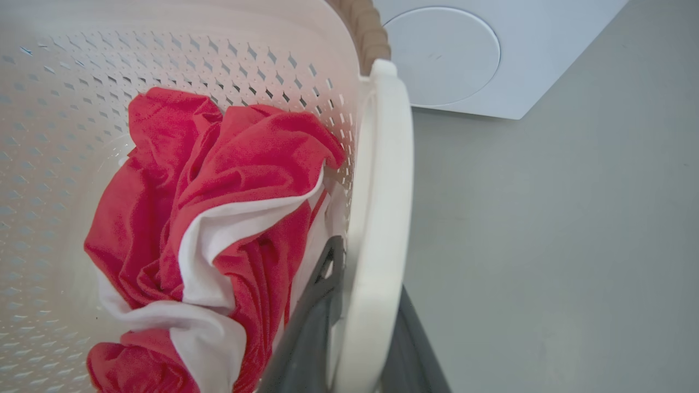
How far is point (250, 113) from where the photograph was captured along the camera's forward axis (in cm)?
16.9

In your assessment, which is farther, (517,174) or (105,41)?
(517,174)

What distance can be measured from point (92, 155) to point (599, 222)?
1.389 feet

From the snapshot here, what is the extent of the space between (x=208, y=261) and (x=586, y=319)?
27.1cm

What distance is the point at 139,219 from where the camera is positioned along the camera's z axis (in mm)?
166

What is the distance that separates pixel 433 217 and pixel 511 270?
0.248ft

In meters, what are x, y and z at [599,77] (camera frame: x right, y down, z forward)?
(0.245, -0.139, 0.254)

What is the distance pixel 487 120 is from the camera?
0.255 m

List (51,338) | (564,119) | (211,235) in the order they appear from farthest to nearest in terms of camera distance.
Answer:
(564,119) → (51,338) → (211,235)

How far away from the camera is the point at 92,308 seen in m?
0.197

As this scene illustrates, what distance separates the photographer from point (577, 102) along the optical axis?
0.253m

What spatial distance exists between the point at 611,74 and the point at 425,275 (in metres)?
0.273

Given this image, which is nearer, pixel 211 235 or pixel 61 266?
pixel 211 235

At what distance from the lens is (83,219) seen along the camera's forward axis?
0.207 meters

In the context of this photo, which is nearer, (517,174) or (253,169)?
(253,169)

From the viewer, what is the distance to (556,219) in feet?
0.747

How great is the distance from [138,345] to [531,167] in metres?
0.309

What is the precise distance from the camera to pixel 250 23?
0.141 meters

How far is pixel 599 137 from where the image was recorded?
0.243 m

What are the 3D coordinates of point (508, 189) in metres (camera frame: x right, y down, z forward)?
(0.140, -0.026, 0.237)

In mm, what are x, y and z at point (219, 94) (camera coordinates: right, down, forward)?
(-90, -85, 182)

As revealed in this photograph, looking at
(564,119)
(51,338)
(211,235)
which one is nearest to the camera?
(211,235)

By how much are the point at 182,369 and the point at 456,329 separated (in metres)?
0.186
